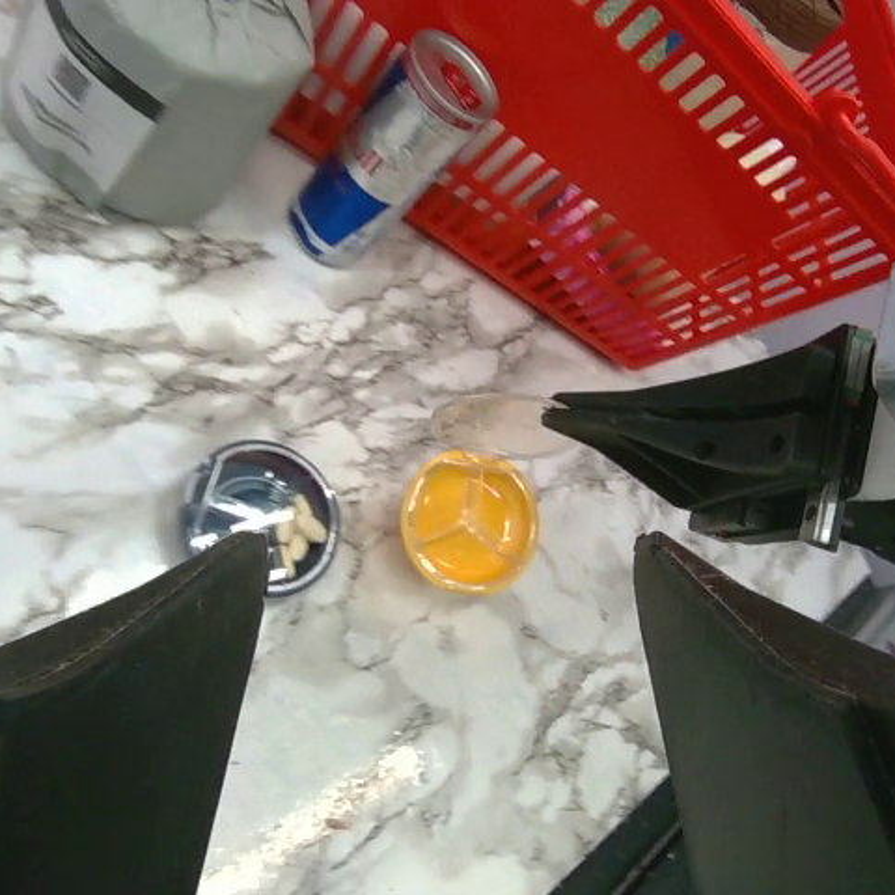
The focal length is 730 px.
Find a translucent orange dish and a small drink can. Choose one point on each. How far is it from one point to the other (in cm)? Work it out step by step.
Translucent orange dish: at (468, 511), depth ≈ 37.5 cm
Small drink can: at (435, 97), depth ≈ 33.5 cm
Offset in the image plane ≈ 19.4 cm
Depth offset = 37.5 − 33.5 = 4.0 cm
Total distance = √(offset in the image plane² + depth offset²) = √(19.4² + 4.0²) = 19.8 cm
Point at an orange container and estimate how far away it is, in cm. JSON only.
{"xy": [681, 196], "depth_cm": 42.1}
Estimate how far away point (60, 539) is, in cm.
29.4
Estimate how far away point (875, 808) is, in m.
0.062
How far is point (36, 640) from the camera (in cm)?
9.1
